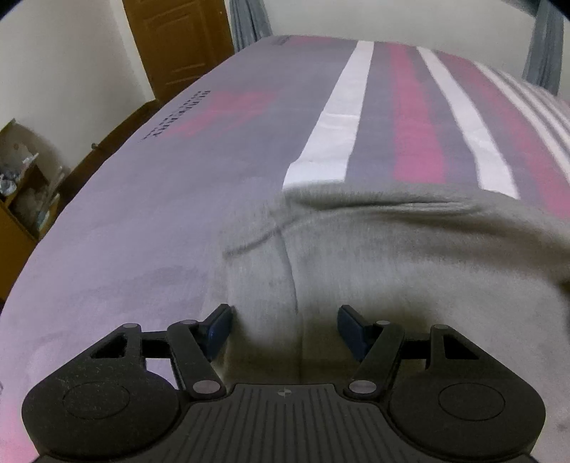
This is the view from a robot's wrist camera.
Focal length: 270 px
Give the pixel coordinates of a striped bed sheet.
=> [178, 171]
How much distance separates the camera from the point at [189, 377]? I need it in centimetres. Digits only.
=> 6.3
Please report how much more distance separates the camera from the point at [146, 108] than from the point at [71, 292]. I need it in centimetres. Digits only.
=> 170.6
